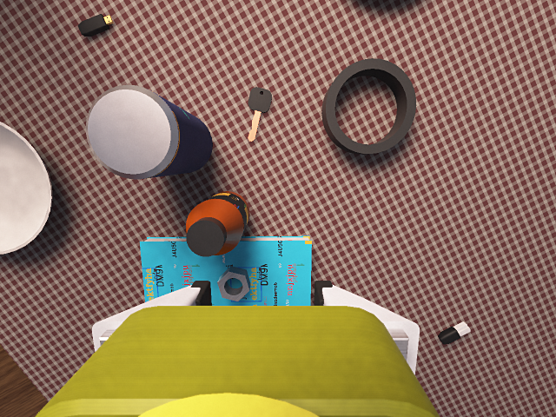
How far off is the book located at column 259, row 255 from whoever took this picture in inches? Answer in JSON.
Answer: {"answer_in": 12.5}
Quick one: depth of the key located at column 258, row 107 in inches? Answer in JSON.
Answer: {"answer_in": 12.0}
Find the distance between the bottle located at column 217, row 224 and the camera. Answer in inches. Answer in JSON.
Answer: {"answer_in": 8.6}
